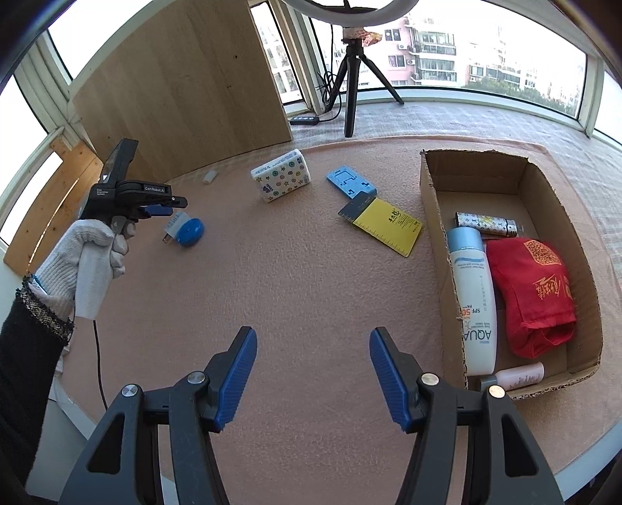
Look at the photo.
Input: In this photo, does the surface at x=294, y=331 lie less than 43 cm from the point the shot was taken from? Reply YES or NO.
Output: YES.
Input: Camera distance of the surface at x=198, y=137?
Output: It's 41.6 cm away.
Input: The surface at x=491, y=336 further away than the surface at x=276, y=100? Reply YES or NO.
Output: NO.
Input: From the camera, how far is the surface at x=442, y=136?
Output: It's about 32.5 cm away.
Input: Kindly provide the distance between the surface at x=176, y=267 and the surface at x=276, y=100.
Output: My estimate is 34.1 cm.
Input: Quick one: depth of the surface at x=176, y=267?
Output: Roughly 33.1 cm from the viewpoint.
